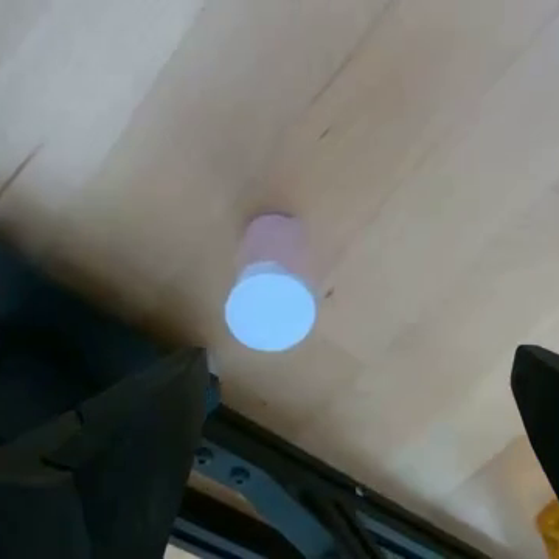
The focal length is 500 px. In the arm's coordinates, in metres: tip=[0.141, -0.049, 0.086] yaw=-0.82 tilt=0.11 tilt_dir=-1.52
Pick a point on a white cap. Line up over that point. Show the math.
White cap: pixel (269, 302)
Where the gripper would land: (314, 229)
Offset right in the picture ≈ -0.019 m
Offset up in the picture ≈ -0.003 m
Picture right, in the arm's axes = (cos(yaw), sin(yaw)) = (cos(-0.82), sin(-0.82)) = (0.682, -0.731)
Picture up, in the arm's axes = (-sin(yaw), cos(yaw)) = (0.731, 0.682)
Move = offset right * picture right + offset up * picture up = -0.019 * (0.682, -0.731) + (-0.003) * (0.731, 0.682) = (-0.015, 0.012) m
New position = tip + move = (0.141, -0.049) + (-0.015, 0.012) = (0.126, -0.037) m
Length of the move = sqrt((-0.015)^2 + 0.012^2) = 0.019 m
Lined up already (within 0.02 m)? 0.019 < 0.02, so yes
